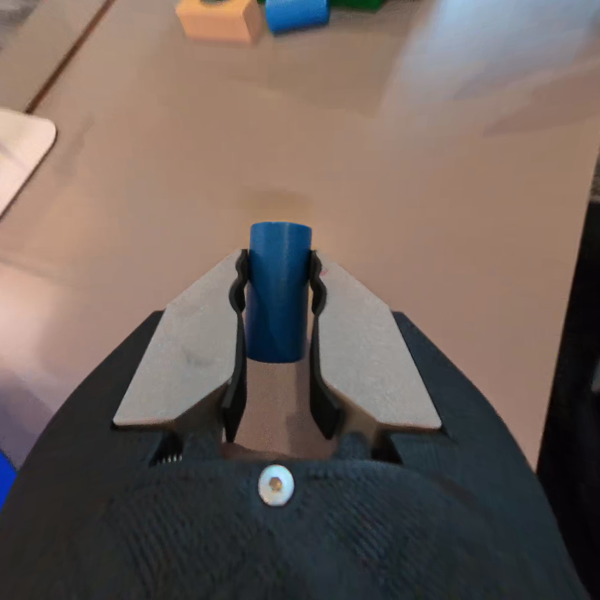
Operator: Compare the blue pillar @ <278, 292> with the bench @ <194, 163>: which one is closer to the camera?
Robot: The blue pillar
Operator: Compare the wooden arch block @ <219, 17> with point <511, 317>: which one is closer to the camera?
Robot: Point <511, 317>
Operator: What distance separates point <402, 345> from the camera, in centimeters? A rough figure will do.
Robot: 9cm
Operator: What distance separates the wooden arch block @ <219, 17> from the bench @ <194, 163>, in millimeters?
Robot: 166mm
